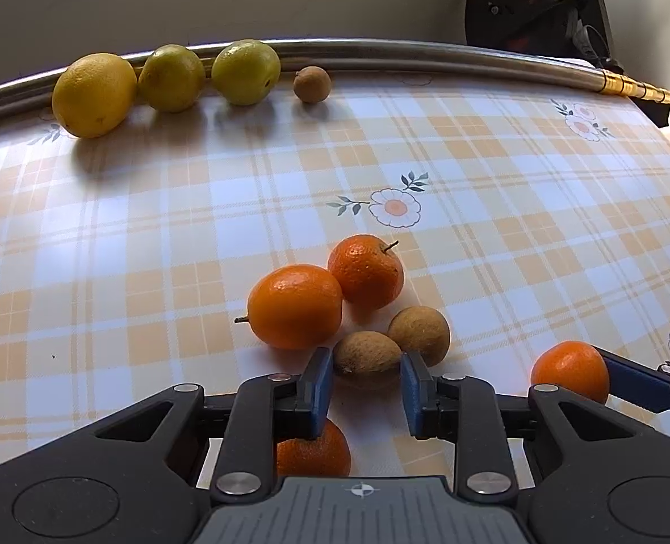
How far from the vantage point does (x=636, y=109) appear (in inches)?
15.72

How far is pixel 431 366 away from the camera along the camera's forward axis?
183mm

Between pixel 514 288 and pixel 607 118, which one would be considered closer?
pixel 514 288

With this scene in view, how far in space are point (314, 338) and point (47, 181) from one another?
19.8 cm

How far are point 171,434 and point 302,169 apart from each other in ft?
0.653

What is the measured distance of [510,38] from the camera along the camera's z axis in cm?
100.2

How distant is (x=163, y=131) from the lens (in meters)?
0.255

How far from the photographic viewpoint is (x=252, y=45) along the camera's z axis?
25.1 centimetres

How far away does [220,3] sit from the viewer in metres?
1.065

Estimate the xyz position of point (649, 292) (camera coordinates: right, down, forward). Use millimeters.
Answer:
(216, 16, 234)

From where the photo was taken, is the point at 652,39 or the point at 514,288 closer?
the point at 514,288

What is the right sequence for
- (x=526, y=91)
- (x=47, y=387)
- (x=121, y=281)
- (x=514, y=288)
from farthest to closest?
(x=526, y=91) > (x=514, y=288) > (x=121, y=281) > (x=47, y=387)

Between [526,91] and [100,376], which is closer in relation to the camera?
[100,376]

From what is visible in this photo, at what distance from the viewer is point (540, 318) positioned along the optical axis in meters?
0.213

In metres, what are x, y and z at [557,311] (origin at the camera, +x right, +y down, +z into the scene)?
(0.125, 0.023, 0.216)

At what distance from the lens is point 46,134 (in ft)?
0.794

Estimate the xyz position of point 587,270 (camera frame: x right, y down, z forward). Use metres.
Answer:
(0.160, 0.000, 0.237)

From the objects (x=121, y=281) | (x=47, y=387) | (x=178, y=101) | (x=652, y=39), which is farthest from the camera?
(x=652, y=39)

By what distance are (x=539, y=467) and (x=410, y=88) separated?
31.0 cm

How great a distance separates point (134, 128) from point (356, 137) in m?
0.152

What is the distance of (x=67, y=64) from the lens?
1036 mm

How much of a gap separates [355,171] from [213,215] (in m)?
0.090

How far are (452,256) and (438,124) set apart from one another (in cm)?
12.3
